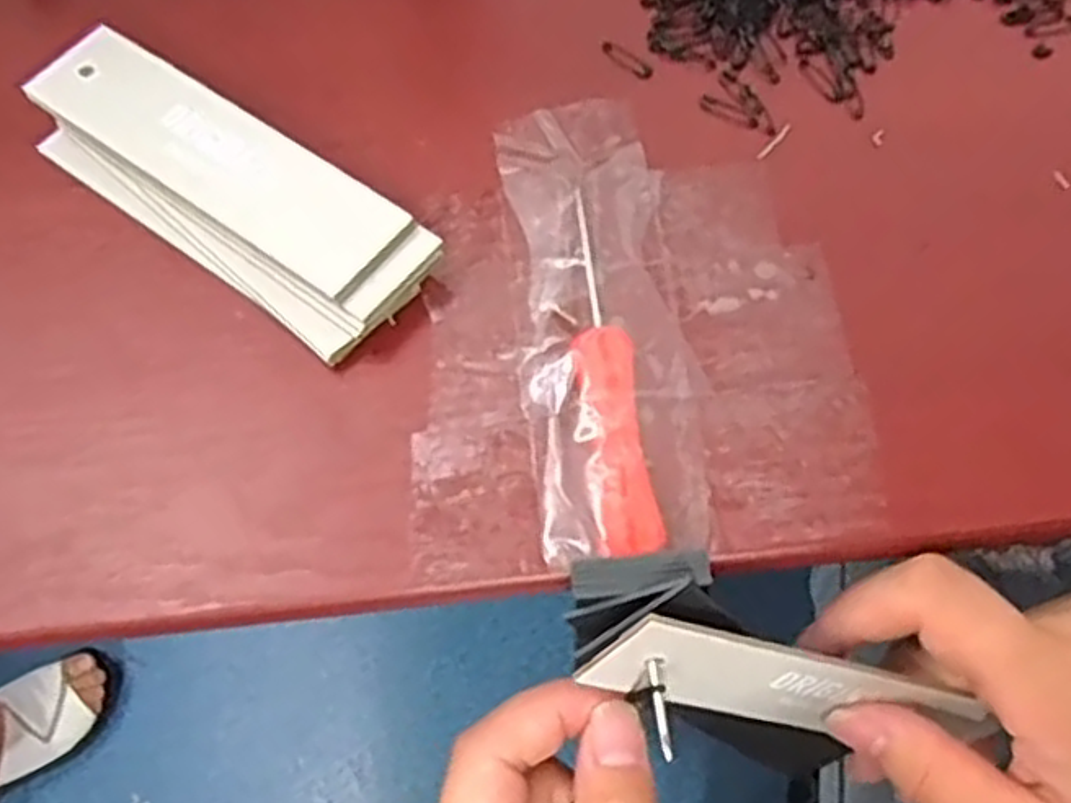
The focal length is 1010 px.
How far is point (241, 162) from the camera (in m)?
0.280
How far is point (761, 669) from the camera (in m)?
0.245
